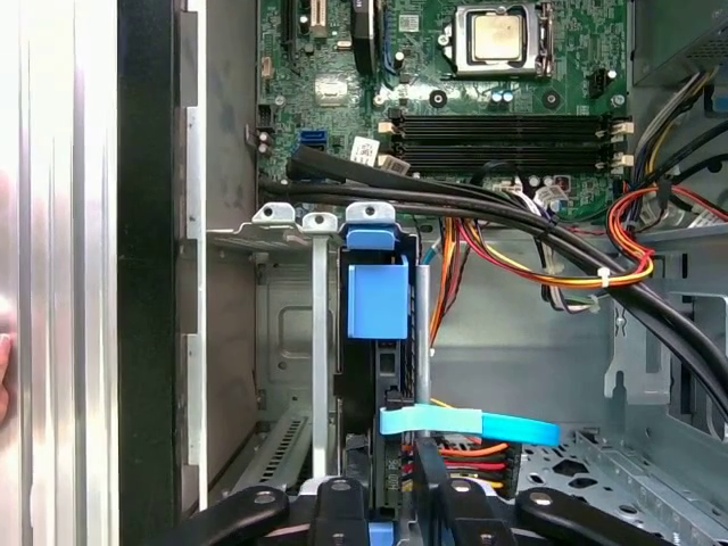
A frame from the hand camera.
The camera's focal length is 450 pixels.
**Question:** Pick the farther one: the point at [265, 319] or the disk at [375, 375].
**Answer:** point at [265, 319]

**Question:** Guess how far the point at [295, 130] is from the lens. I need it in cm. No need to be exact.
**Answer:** 30

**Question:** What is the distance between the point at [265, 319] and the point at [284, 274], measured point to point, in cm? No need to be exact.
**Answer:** 3

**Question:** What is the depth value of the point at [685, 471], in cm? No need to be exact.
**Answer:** 24

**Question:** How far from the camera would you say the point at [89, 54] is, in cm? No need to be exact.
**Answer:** 32

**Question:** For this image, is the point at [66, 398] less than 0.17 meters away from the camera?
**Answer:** no

